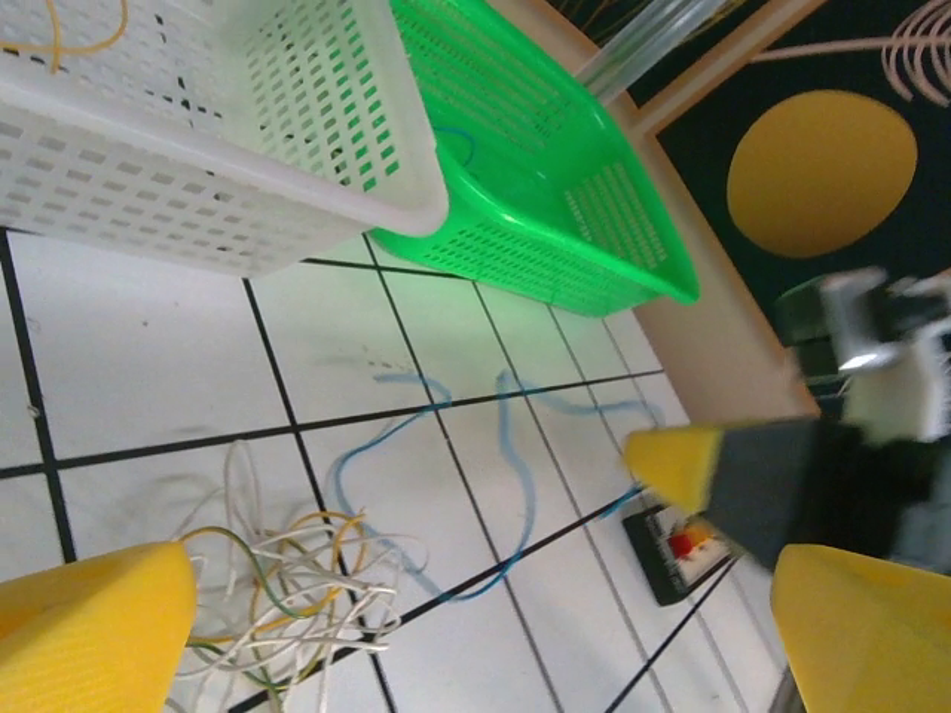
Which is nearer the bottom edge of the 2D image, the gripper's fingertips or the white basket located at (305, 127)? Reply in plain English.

The gripper's fingertips are nearer the bottom of the 2D image than the white basket located at (305, 127).

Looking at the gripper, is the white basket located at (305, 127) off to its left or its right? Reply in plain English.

left

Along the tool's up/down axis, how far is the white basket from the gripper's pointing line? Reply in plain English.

Go 44 mm up.

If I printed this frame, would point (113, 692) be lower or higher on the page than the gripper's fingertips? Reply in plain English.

Point (113, 692) is lower in the frame.

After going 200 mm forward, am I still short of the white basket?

Yes

